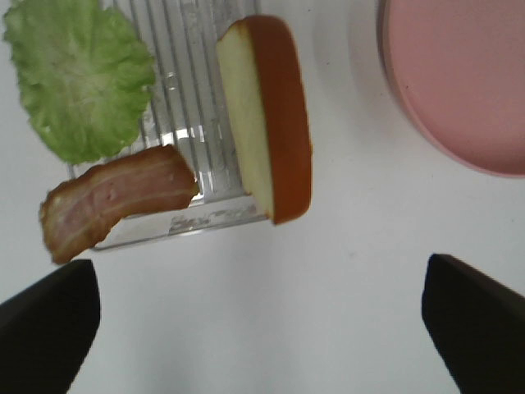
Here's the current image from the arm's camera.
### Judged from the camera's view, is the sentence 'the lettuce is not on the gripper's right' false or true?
true

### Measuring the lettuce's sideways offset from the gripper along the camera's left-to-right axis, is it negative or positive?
negative

